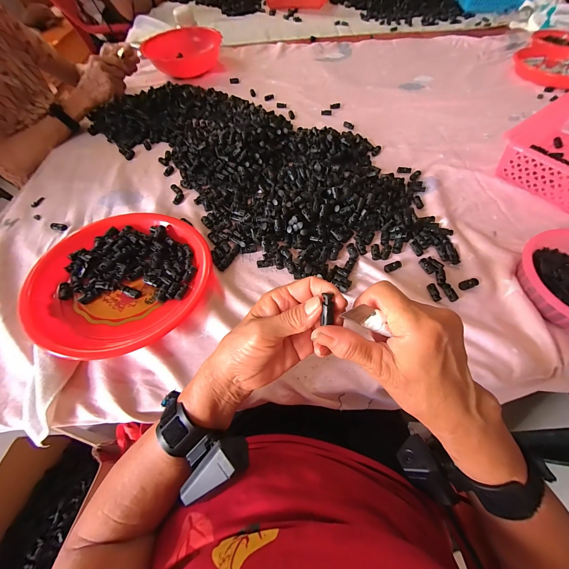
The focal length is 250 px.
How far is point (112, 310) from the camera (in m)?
0.369
